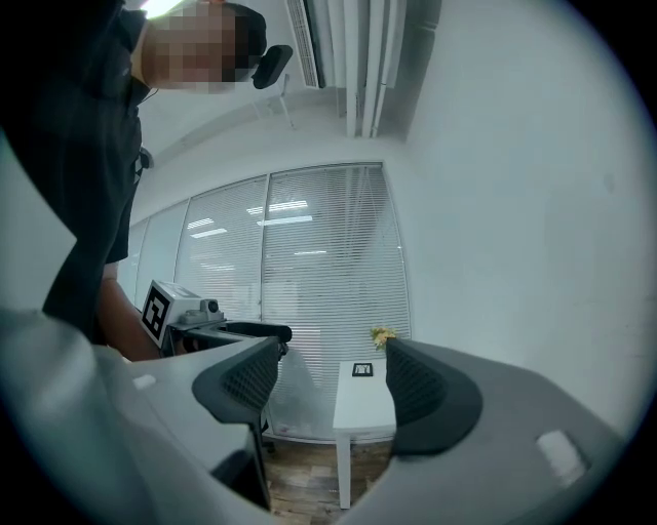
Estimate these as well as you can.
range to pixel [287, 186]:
1.40 m.
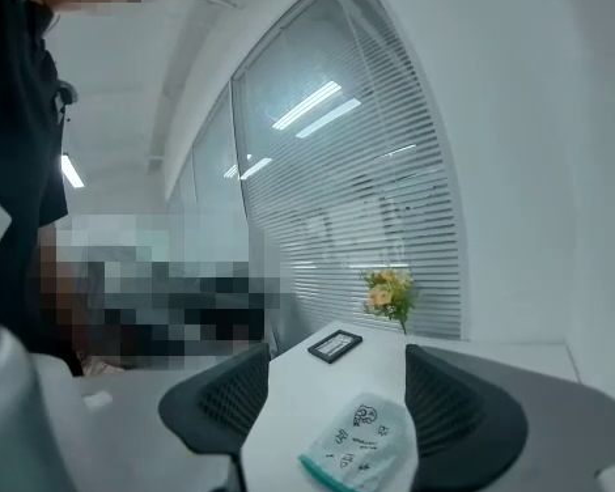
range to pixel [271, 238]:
1.12 m.
